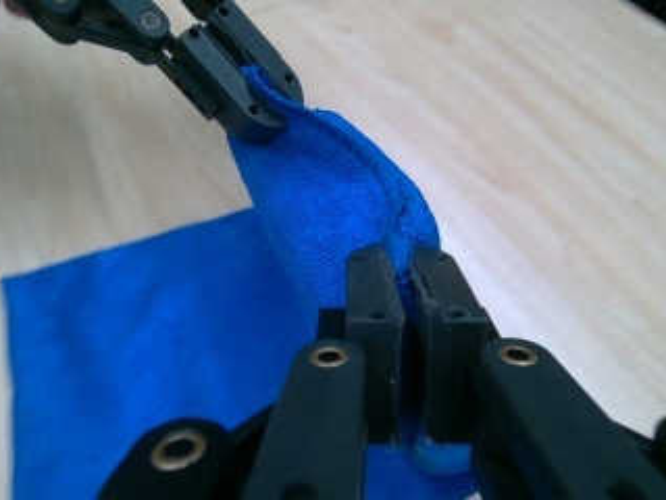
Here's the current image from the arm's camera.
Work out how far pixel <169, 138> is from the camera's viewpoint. 268 millimeters from the camera.
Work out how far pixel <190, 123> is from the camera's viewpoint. 275 millimeters from the camera.
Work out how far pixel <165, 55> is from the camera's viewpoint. 146 millimeters from the camera.
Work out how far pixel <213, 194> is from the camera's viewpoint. 245 millimeters from the camera.
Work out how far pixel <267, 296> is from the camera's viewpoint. 211 millimeters from the camera.
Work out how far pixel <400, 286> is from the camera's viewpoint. 96 millimeters from the camera.
